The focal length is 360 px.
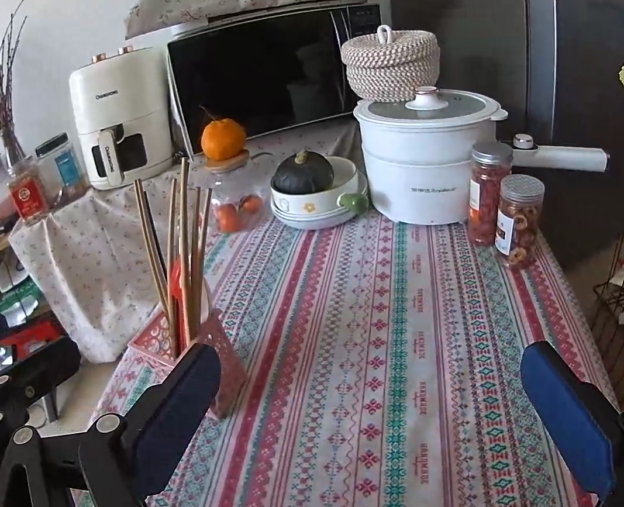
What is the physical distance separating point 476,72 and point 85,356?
4.105 ft

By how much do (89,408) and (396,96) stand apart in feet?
3.262

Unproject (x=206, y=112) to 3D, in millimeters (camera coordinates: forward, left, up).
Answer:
(661, 218, 275)

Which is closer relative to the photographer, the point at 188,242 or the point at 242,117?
the point at 188,242

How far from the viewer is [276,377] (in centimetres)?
38.3

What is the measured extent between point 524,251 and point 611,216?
0.647m

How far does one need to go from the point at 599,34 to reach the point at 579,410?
780mm

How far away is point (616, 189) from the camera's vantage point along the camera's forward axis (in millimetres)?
699

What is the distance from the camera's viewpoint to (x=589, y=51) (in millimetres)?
457

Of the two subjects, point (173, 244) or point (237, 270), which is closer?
point (173, 244)

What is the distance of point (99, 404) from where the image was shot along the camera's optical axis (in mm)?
375

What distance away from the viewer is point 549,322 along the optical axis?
1.141ft

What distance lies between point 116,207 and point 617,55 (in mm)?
1173

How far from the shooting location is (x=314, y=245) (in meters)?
0.572

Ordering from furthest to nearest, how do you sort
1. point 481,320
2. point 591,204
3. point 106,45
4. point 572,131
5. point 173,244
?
1. point 106,45
2. point 591,204
3. point 572,131
4. point 481,320
5. point 173,244

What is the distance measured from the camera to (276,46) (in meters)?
0.630

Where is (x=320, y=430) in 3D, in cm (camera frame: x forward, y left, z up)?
(31.9, -0.3, -17.0)

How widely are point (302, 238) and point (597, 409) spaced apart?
54.7 cm

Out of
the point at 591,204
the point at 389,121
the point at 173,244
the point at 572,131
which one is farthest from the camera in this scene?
the point at 591,204

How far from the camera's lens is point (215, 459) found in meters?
0.307

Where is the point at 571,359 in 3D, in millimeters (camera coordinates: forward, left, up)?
(296, -267, -117)

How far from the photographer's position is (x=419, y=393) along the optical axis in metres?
0.327

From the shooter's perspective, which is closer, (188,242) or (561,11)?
(188,242)
